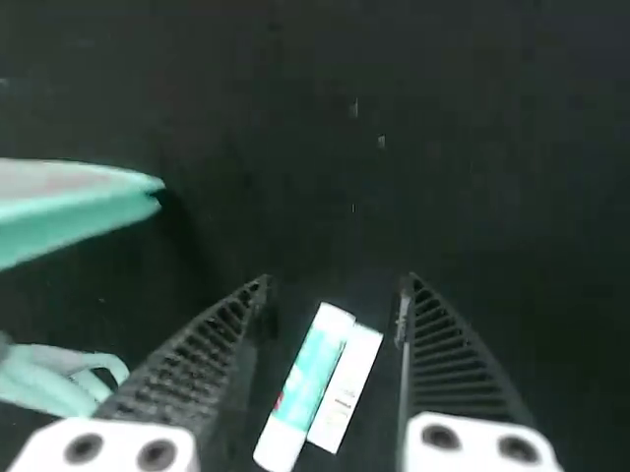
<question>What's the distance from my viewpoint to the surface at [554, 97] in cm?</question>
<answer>26.7 cm.</answer>
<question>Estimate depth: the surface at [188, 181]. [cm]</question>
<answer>The depth is 26.8 cm.</answer>
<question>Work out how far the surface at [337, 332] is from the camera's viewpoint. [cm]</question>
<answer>Its depth is about 23.4 cm.</answer>
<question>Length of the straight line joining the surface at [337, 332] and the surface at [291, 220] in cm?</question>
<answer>About 6.8 cm, straight-line.</answer>
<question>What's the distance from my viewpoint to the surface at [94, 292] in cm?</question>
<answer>Roughly 25.5 cm from the viewpoint.</answer>
